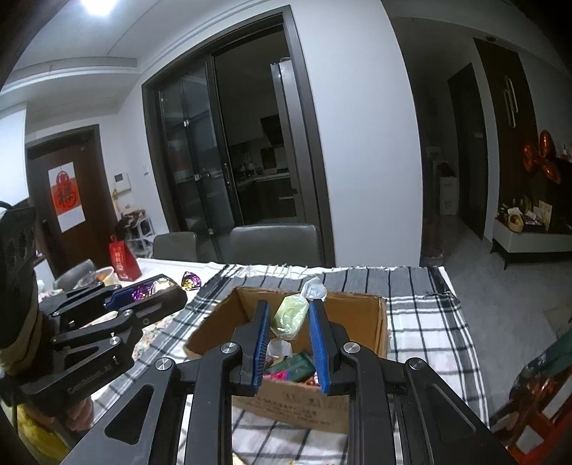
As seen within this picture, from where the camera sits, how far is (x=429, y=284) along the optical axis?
0.47 meters

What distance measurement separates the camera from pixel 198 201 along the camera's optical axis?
72.41 inches

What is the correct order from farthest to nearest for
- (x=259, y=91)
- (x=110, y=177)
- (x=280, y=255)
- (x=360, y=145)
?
(x=259, y=91) > (x=110, y=177) > (x=360, y=145) > (x=280, y=255)

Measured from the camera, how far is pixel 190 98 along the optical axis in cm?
141.6

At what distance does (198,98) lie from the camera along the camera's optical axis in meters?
1.40

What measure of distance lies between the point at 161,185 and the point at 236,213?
85.7cm

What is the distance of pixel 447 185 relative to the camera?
252.7 centimetres

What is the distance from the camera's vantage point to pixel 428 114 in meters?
2.52

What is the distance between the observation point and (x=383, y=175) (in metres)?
1.16

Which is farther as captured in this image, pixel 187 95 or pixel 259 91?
pixel 259 91

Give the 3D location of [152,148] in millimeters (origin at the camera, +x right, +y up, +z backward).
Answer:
(-1272, 911, -1619)

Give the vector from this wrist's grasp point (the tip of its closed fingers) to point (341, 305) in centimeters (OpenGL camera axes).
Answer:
(7.0, -4.5, -16.2)

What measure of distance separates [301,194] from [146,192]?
62.71 inches

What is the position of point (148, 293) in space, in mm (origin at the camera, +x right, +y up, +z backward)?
(-108, -36, -141)

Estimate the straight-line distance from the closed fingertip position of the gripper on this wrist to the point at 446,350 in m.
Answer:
0.36

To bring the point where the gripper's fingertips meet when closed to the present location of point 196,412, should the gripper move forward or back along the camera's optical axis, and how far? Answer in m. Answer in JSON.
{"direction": "back", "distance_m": 0.081}

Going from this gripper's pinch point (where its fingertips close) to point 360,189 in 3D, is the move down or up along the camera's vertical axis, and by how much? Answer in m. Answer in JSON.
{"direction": "up", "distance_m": 0.375}

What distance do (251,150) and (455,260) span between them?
3575 mm

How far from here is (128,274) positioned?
0.78m

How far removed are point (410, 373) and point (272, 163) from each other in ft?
13.05

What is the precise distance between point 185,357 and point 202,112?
175.6 cm

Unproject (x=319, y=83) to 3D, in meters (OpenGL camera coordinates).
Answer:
(0.176, 0.956, -1.029)

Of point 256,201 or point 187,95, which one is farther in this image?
point 256,201

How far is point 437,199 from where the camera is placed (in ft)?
8.99

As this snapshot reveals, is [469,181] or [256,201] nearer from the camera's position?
[469,181]

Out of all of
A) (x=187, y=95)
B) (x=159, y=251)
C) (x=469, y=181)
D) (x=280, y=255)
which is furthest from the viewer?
(x=469, y=181)

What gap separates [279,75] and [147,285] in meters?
1.73
